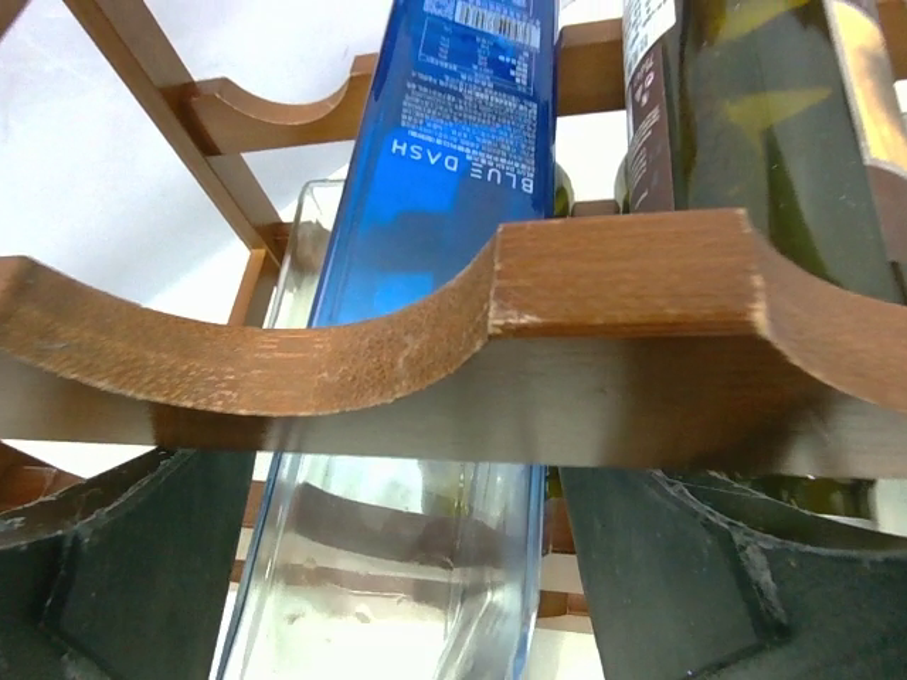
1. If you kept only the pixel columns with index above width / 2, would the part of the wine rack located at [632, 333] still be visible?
yes
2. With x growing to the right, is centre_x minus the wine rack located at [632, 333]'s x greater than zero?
no
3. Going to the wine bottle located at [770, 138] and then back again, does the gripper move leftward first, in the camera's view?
no
